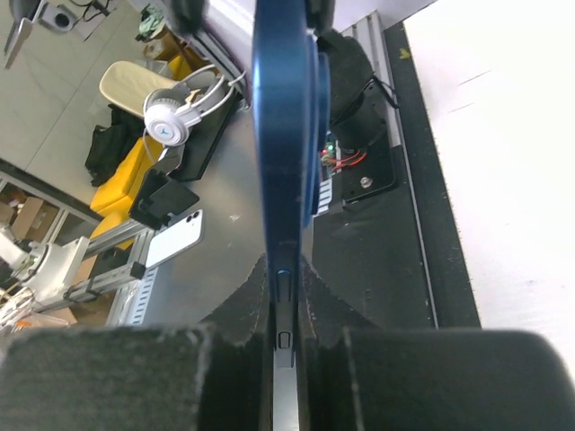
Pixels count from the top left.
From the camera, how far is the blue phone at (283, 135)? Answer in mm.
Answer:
Estimated at 61 mm.
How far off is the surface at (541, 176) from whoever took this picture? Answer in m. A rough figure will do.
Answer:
Somewhere near 0.31 m.
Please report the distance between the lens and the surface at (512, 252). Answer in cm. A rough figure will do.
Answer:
Depth: 30 cm.
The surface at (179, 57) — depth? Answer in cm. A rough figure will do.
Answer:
329 cm, roughly.
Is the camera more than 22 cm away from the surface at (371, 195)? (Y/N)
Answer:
Y
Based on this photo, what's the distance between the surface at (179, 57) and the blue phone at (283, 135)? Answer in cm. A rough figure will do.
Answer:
Looks like 371 cm.
